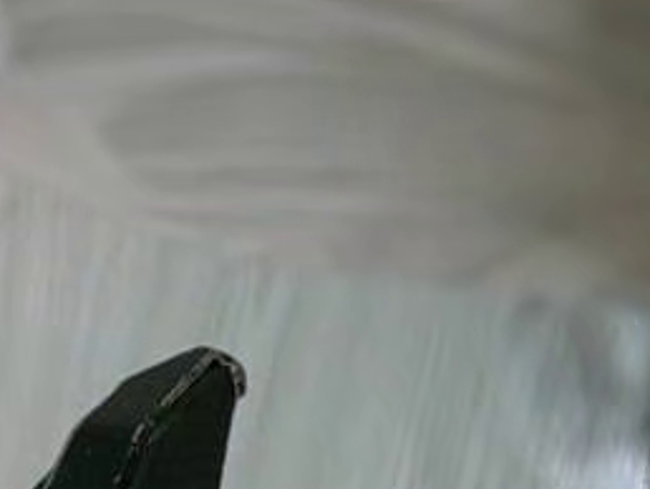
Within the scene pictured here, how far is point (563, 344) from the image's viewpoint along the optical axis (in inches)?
19.52

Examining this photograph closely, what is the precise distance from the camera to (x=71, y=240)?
1.952ft

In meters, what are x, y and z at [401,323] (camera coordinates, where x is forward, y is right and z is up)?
(0.525, 0.040, -0.040)

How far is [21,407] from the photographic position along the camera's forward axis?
0.595m

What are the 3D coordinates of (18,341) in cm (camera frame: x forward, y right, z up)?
(60.0, -16.7, -5.4)

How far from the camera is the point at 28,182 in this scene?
0.605 m

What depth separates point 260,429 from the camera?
0.542 m

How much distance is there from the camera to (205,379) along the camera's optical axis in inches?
4.10

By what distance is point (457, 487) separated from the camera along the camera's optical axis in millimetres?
505

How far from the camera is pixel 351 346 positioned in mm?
531

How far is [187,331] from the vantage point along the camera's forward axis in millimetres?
564
